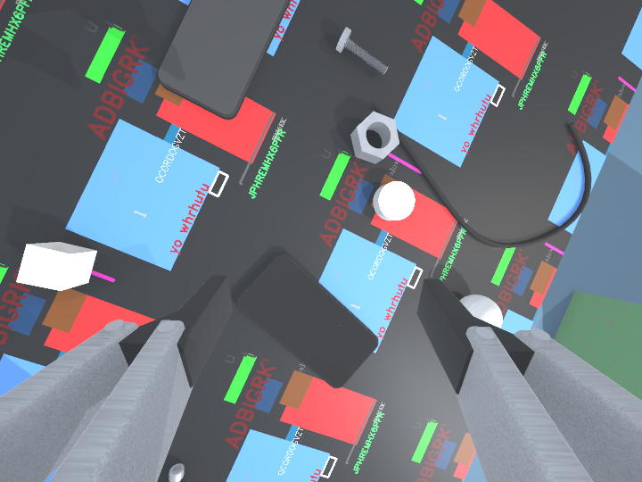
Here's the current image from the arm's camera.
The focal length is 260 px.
[INFO] TCP centering move for the bolt @ (358, 52) (cm; count left and down as positive): [-3.0, -12.8]
[INFO] TCP centering move for the phone @ (308, 320) (cm; count left and down as positive): [1.6, 10.9]
[INFO] TCP centering move for the phone @ (219, 52) (cm; count left and down as positive): [9.4, -12.3]
[INFO] TCP centering move for the nut (cm; positive means left and down): [-5.7, -5.8]
[INFO] TCP centering move for the ball (cm; use signs: + is left and down): [-15.5, 9.9]
